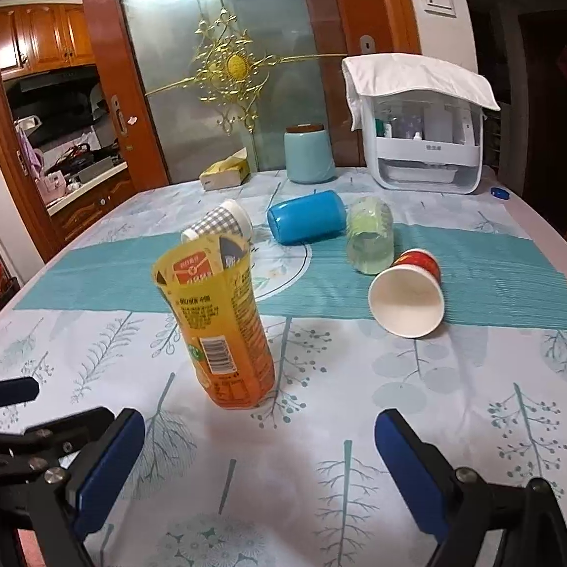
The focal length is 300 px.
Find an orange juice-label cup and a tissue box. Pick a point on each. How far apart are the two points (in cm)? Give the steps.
Orange juice-label cup: at (204, 281), depth ≈ 16.2 cm
Tissue box: at (229, 171), depth ≈ 67.6 cm
Difference in the image plane ≈ 36.0 cm
Depth difference = 67.6 − 16.2 = 51.4 cm
Straight-line distance = √(difference in the image plane² + depth difference²) = √(36.0² + 51.4²) = 62.8 cm
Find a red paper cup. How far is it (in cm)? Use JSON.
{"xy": [405, 296], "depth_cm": 25.9}
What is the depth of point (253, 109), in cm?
69.1
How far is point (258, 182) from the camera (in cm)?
69.1
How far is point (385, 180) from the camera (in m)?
0.541
